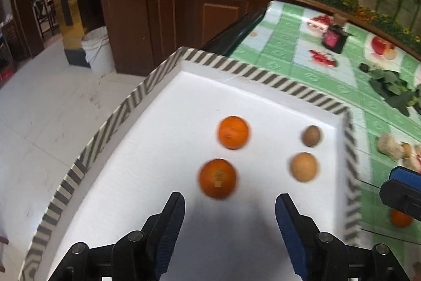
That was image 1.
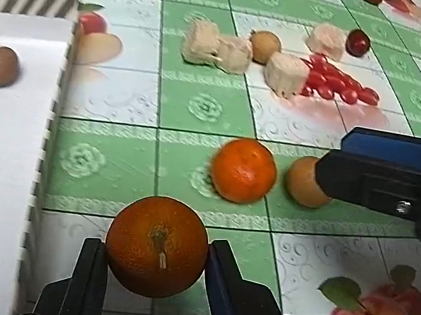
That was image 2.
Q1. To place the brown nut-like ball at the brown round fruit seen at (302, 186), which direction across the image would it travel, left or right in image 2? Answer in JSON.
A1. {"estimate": "right"}

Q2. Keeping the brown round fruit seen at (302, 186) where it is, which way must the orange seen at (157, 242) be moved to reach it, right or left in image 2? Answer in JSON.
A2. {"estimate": "right"}

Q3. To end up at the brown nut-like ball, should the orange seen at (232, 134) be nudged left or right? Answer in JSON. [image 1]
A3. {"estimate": "right"}

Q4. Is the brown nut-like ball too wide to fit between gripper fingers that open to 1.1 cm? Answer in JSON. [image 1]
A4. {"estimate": true}

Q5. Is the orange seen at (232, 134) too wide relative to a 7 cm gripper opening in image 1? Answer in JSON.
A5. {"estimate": false}

